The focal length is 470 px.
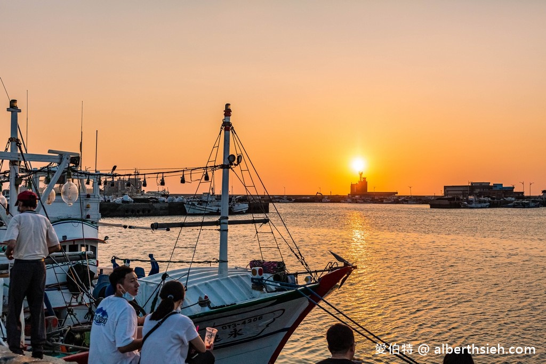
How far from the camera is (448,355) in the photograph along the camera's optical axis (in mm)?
4680

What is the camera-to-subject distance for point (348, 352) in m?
4.83

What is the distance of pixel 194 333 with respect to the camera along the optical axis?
16.8 feet

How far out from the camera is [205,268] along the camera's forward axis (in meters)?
14.4

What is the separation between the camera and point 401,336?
60.1 feet

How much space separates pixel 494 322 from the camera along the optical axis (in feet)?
66.9

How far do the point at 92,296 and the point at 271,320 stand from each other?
4488 mm

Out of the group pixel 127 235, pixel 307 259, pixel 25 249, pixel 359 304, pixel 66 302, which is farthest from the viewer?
pixel 127 235

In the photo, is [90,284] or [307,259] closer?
[90,284]

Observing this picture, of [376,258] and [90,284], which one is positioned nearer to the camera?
[90,284]

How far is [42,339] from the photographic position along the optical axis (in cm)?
710

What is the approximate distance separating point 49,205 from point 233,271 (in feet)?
25.6

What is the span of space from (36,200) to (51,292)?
21.2ft

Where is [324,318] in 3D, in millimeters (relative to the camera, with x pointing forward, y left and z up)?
(20719, -2279, -5984)

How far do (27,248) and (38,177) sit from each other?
1091cm

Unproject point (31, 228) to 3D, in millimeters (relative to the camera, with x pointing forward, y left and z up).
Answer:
(6914, 3530, -686)

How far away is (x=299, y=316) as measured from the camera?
43.0ft

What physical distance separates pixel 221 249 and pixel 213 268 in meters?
1.88

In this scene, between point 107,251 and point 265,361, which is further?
point 107,251

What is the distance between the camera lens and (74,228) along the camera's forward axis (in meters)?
15.1

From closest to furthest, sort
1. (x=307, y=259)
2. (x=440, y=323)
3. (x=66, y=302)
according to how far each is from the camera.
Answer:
(x=66, y=302) → (x=440, y=323) → (x=307, y=259)

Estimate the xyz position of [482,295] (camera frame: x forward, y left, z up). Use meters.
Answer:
(26.03, -11.56, -6.26)

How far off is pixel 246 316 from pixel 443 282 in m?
21.8
